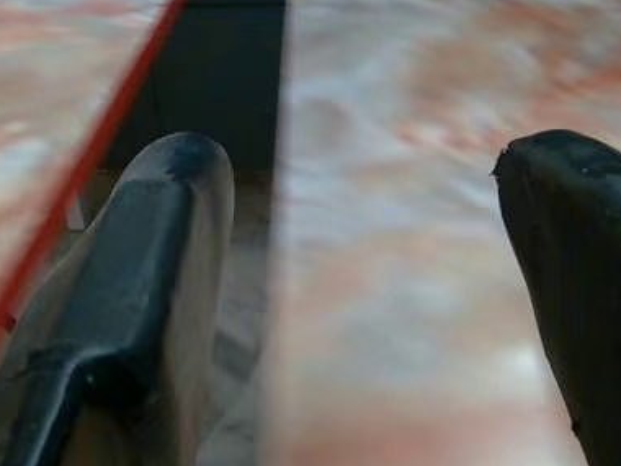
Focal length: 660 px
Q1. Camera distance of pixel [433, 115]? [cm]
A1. 36 cm

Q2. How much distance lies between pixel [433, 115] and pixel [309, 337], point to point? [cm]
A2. 18 cm

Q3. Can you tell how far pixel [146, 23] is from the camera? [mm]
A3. 503 mm

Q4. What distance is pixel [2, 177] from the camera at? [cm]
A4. 32 cm

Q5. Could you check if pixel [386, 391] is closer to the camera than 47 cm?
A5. yes

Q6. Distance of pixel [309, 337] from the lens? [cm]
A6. 23 cm

